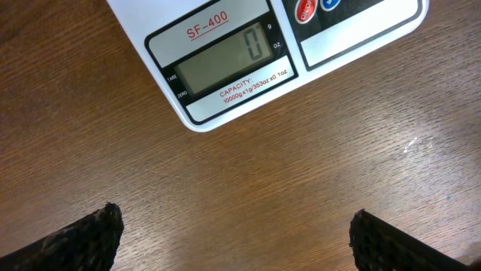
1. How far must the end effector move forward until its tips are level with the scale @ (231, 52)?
6.9 centimetres.
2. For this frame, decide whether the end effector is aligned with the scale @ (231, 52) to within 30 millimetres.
no
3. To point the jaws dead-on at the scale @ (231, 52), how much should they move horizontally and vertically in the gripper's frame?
Left by 0.5 centimetres, up by 5.4 centimetres.
